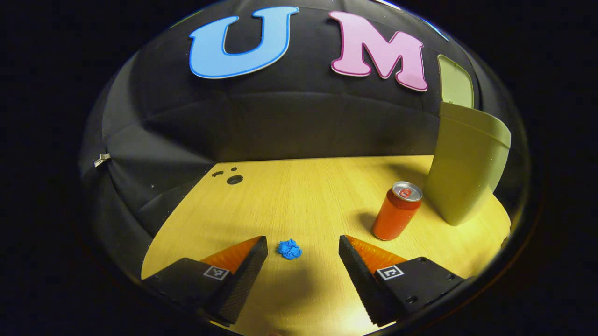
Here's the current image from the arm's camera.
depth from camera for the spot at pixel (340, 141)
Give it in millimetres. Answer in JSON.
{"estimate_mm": 470}
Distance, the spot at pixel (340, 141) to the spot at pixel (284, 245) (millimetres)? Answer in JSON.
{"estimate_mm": 394}
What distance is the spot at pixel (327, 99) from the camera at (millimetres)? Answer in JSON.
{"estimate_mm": 366}
